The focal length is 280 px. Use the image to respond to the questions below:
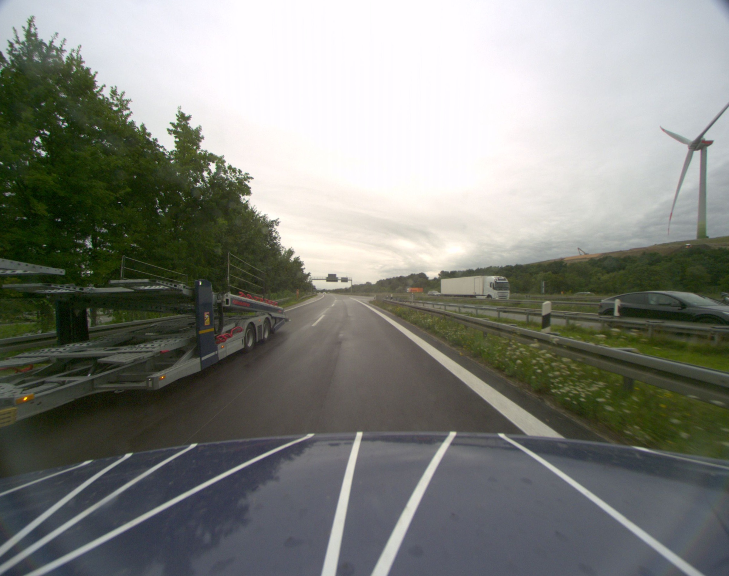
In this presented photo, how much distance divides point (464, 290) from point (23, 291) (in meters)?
49.4

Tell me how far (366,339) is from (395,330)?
96.4 inches

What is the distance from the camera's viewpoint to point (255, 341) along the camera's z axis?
7.79m

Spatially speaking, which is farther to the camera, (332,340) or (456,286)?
(456,286)

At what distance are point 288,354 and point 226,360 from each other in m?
1.86

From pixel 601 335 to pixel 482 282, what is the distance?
35.3m

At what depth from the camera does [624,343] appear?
878cm

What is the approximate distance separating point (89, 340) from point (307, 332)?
273 inches

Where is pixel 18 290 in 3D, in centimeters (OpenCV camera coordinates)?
(-336, 2, 262)

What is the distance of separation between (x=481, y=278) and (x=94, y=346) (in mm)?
44778

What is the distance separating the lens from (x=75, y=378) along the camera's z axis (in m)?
4.90

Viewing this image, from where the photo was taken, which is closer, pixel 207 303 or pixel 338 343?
pixel 207 303

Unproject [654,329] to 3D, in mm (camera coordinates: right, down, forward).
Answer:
(8338, 1187, 8074)

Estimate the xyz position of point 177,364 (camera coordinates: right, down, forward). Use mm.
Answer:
(-3892, 1576, 5637)

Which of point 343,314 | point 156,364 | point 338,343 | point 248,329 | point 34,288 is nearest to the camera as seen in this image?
point 34,288

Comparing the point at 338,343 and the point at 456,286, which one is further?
the point at 456,286

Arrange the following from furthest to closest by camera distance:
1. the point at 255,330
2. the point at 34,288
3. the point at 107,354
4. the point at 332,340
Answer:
the point at 332,340 > the point at 255,330 > the point at 107,354 > the point at 34,288

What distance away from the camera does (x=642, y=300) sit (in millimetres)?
12391

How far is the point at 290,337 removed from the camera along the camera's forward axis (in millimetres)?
10398

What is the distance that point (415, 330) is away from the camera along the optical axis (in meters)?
11.1

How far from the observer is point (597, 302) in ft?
43.5

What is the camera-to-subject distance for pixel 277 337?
10.5 m

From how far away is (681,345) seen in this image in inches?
321
